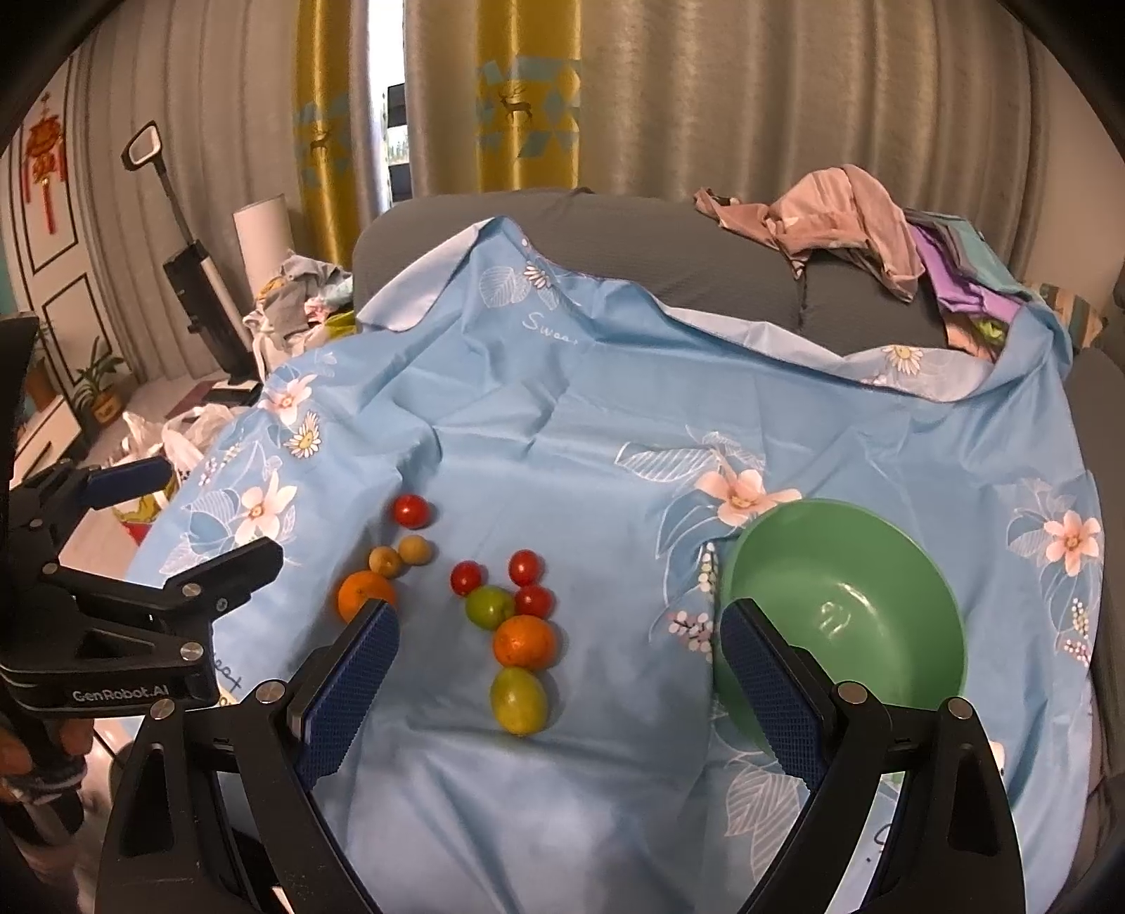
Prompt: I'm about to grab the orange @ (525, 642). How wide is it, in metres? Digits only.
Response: 0.042

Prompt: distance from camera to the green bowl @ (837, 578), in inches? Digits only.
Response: 12.1

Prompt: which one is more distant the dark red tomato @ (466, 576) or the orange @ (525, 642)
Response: dark red tomato

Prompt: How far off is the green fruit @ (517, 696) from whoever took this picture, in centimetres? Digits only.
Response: 23.8

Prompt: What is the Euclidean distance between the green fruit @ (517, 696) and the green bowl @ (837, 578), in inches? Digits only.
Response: 10.8

